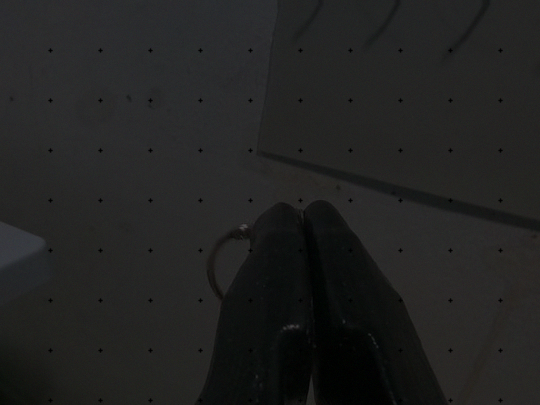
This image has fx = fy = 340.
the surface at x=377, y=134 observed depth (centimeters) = 31
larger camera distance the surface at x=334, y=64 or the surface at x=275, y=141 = surface at x=275, y=141
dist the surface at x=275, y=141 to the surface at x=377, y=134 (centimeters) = 10
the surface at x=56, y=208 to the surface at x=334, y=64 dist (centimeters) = 50
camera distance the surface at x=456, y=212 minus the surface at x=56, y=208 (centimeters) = -27
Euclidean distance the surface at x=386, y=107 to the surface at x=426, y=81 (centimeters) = 4
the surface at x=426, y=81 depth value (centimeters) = 28
